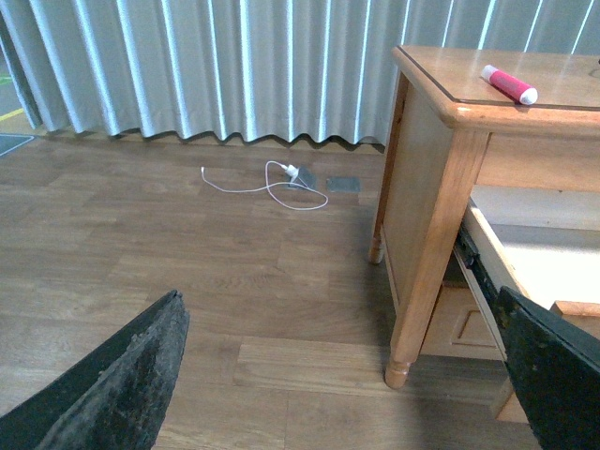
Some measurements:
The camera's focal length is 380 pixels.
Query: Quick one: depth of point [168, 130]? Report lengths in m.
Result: 1.622 meters
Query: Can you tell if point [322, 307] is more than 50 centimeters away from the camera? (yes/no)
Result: Yes
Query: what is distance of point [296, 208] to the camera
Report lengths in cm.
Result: 120.5 centimeters
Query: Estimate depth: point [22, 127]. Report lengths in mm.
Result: 1653 millimeters
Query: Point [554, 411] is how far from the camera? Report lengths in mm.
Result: 77 millimeters
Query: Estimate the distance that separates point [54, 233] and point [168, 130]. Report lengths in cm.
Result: 74.7 centimeters
